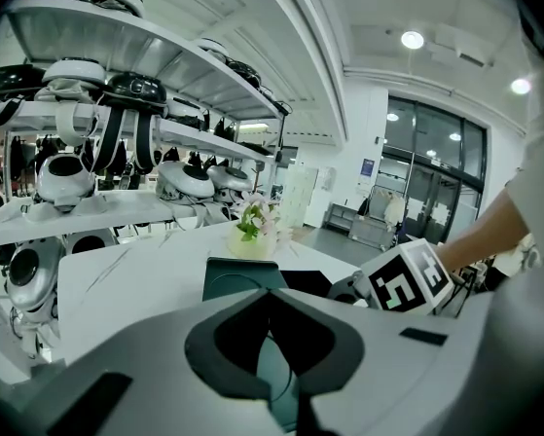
[request] Which is closer to the camera if you compare the surface at (176, 235) and the surface at (162, 210)?
A) the surface at (176, 235)
B) the surface at (162, 210)
[reply] A
[request] The surface at (296, 175) — depth?
A) 1.93 m
B) 4.24 m
C) 0.88 m
[reply] B
[request] Give me the range from the camera to the surface at (219, 111).
A) 0.61 m
B) 1.22 m
[reply] B
[request] what is distance of the surface at (344, 222) to the camera
A) 0.89 m
B) 1.88 m
C) 8.39 m
D) 3.97 m
[reply] D
[request] For this photo, is the surface at (336, 306) or the surface at (382, 215) closer to the camera?
A) the surface at (382, 215)
B) the surface at (336, 306)
[reply] B
[request] I need the actual distance from the surface at (296, 175) to the surface at (219, 111), not the on-screen one.
A) 6.15 m
B) 1.74 m
C) 3.27 m
[reply] C
[request] In the actual world, the surface at (176, 235) is how far from the surface at (344, 222)?
A) 4.27 m
B) 1.97 m
[reply] A
